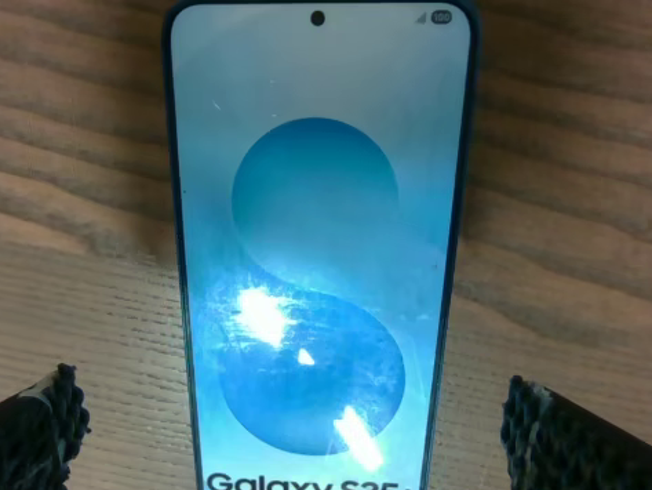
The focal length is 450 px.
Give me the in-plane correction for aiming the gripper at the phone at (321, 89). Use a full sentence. The move is 7 millimetres to the right and 59 millimetres up.
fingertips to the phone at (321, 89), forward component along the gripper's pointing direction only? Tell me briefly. 43 millimetres.
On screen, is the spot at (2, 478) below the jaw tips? Yes.
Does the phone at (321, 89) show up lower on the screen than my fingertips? No.
